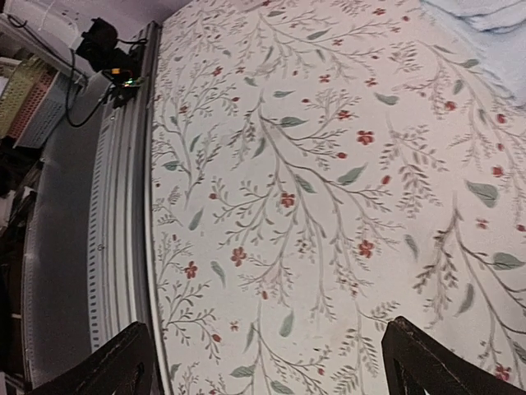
Tool tip moves 20 centimetres along its heading. Still short of the floral covering located at 329,206 afterwards? (yes/no)
Answer:
no
To grab the floral covering located at 329,206, do I steer left or right?
Answer:
right
